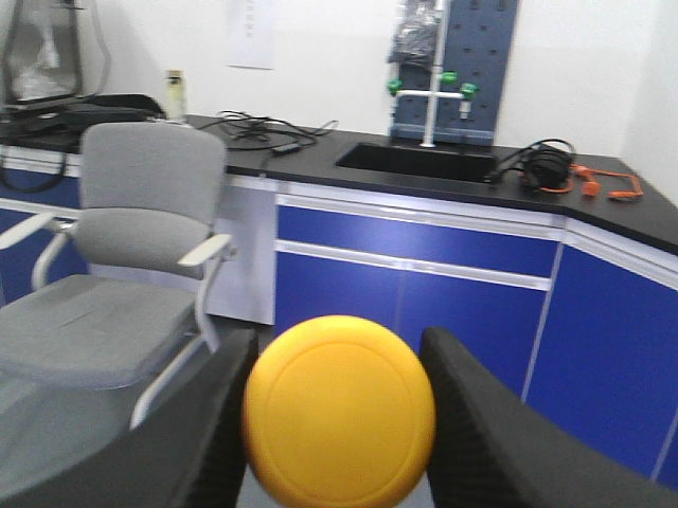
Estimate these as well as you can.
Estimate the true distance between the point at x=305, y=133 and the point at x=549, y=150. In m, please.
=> ~0.90 metres.
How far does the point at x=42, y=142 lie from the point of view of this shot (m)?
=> ~1.66 metres.
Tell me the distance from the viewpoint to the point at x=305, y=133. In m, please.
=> ~2.01 metres.
